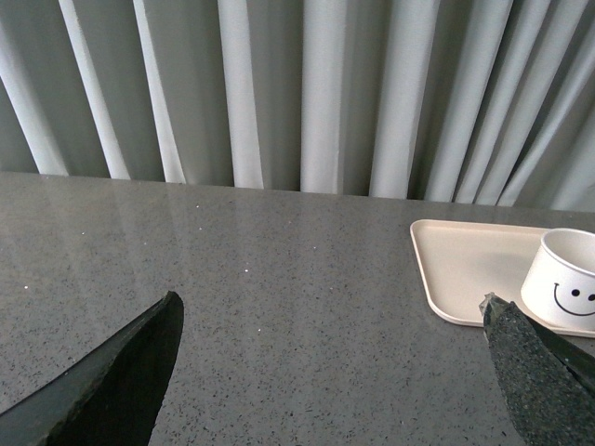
Depth comparison of the point at (325, 247) and the point at (195, 180): the farther is the point at (195, 180).
The photo places the point at (79, 427) at a depth of 6 centimeters.
The distance between the lens and the point at (454, 427) is 32 centimeters.
Comparing the point at (471, 252) and the point at (17, 360), the smaller distance from the camera belongs to the point at (17, 360).
The distance between the lens and the point at (46, 360) is 37 centimeters.
